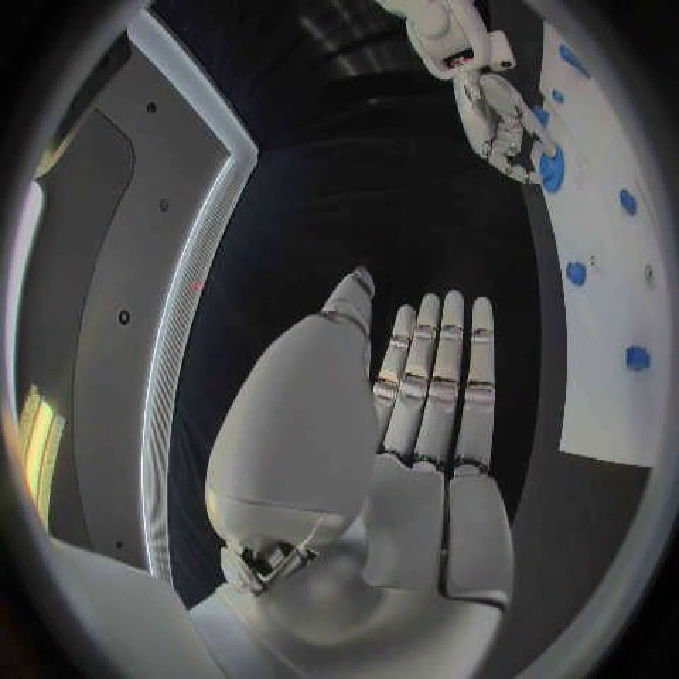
1. How far into the scene is point <430, 224>, counting from the camera (inches)? Number only.
26.5
2. How far into the scene is point <289, 156>, counting from the camera (inches)? Number only.
46.9
3. How far into the scene is point <418, 204>, counting from the camera (inches)? Number only.
28.2
4. How far into the scene is point <427, 224>, counting from the camera (inches)? Number only.
26.7
5. How far into the scene is point <215, 231>, counting from the camera (inches)? Number only.
45.4
6. How far into the scene is point <221, 313>, counting from the camera (inches)? Number only.
36.4
